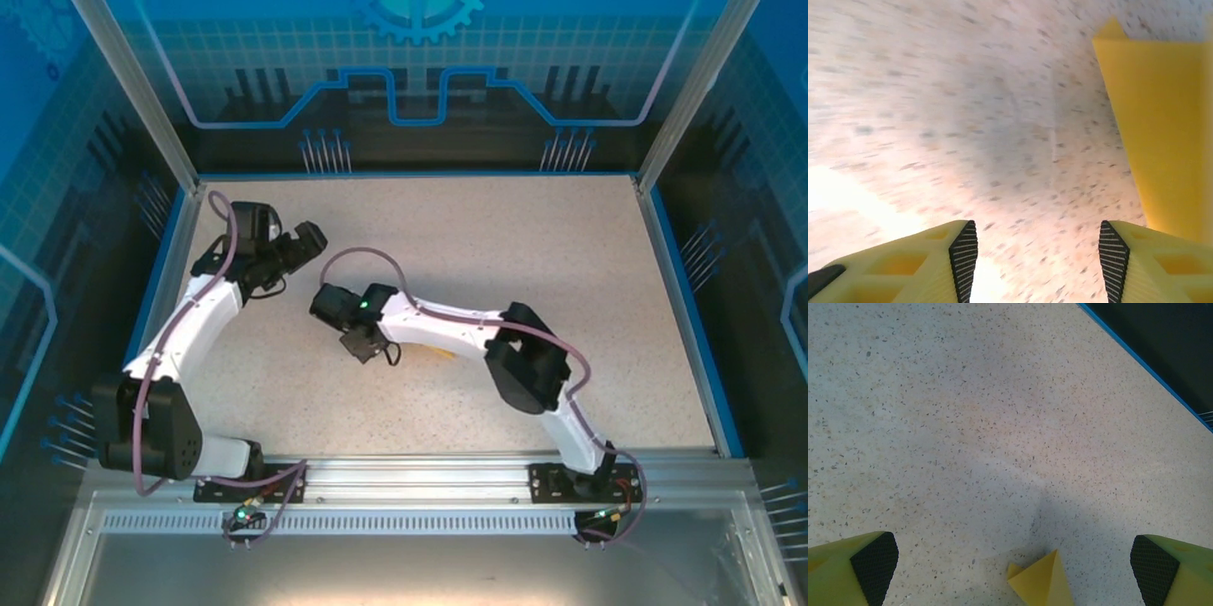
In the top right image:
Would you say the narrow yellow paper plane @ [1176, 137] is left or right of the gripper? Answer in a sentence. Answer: The narrow yellow paper plane @ [1176, 137] lies to the gripper's right.
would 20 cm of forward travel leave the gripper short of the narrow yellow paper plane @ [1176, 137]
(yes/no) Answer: No
